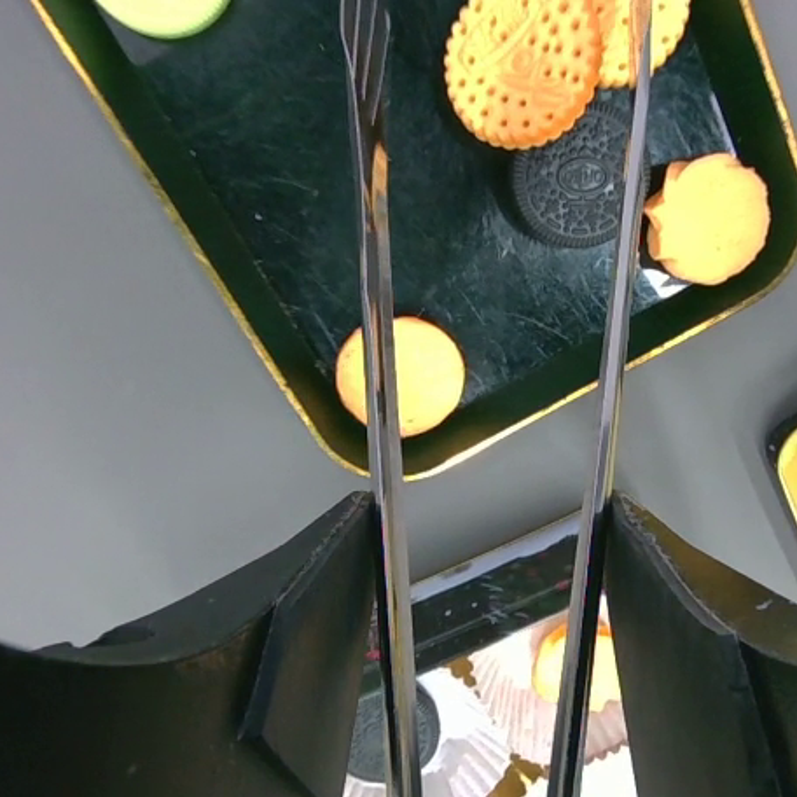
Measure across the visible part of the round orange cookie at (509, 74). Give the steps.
Actual size ≈ 4.5 cm
Endpoints: (446, 74), (596, 74)
Size in pixels = 596 − 446 = 150 px
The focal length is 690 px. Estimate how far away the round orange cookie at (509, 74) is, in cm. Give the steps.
Distance from the camera = focal length × actual size / size in pixels = 690 × 4.5 / 150 = 20.7 cm
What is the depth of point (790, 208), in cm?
22.7
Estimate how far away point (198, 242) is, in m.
0.204
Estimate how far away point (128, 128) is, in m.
0.194
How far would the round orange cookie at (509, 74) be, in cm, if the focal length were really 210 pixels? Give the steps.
Distance from the camera = focal length × actual size / size in pixels = 210 × 4.5 / 150 = 6.3 cm
